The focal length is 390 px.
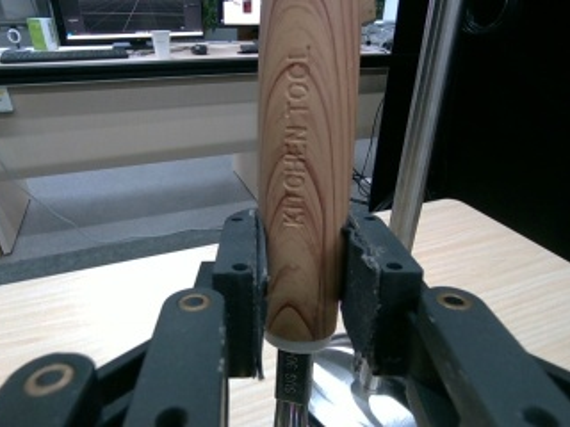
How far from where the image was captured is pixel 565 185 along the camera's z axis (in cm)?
113.3

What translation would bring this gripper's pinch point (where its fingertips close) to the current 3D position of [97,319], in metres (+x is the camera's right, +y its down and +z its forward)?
(-0.212, 0.109, 0.303)

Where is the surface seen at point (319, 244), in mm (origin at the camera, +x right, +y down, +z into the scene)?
(8, 8, 96)

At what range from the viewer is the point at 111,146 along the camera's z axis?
1.56 meters

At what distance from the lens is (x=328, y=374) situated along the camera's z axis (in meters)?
0.37

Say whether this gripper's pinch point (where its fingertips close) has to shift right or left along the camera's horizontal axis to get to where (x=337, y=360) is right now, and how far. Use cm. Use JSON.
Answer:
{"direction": "right", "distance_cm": 4.7}

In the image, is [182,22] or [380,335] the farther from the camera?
[182,22]

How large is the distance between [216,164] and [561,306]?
89.04 inches

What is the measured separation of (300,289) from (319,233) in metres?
0.01

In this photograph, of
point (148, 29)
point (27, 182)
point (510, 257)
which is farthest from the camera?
point (27, 182)

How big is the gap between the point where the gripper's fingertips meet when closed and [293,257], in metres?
0.02

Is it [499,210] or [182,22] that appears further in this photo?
[182,22]

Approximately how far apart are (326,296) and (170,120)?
5.367ft

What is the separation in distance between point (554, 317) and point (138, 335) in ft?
1.58

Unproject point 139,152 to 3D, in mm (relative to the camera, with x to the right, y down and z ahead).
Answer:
(-619, -262, 1619)

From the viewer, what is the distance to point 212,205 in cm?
208.2

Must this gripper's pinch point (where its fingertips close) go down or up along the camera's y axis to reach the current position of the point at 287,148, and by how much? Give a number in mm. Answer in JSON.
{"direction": "up", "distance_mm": 23}

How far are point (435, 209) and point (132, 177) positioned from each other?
2.03 metres

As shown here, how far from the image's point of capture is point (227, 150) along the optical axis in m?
1.78

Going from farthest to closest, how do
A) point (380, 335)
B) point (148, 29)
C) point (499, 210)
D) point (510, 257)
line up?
point (148, 29)
point (499, 210)
point (510, 257)
point (380, 335)

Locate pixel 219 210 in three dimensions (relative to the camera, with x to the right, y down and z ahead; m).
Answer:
(-0.346, -0.014, 2.036)

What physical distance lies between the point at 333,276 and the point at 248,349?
0.03 meters

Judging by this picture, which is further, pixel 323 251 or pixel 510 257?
pixel 510 257

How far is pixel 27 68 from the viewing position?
920mm

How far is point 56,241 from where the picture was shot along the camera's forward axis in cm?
169.1

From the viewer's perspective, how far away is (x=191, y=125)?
1.65 m

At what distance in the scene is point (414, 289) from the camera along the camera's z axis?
3.04 inches
